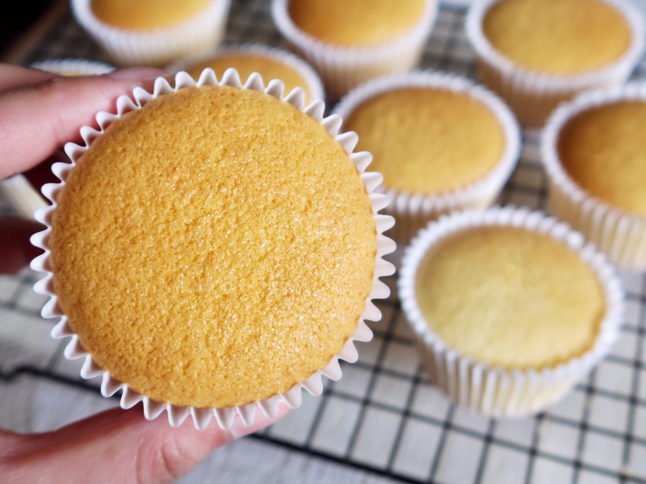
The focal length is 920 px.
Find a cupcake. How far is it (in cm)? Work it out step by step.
Pixel: (212, 248)
Endpoints: (68, 356), (355, 142)
Apparent size = sqrt((355 - 68)^2 + (356 - 142)^2) = 358 px
Physical size: about 6.7 cm
Depth = focal length * physical size / apparent size = 920 * 6.7 / 358 = 17.2 cm
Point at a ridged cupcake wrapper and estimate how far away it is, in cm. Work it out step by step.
Pixel: (263, 405)
Endpoints: (103, 394), (331, 115)
Apparent size = sqrt((331 - 103)^2 + (394 - 115)^2) = 360 px
Physical size: about 7.0 cm
Depth = focal length * physical size / apparent size = 920 * 7.0 / 360 = 17.9 cm
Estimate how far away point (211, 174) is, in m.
0.17
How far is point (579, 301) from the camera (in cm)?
23.0
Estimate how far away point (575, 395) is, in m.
0.25
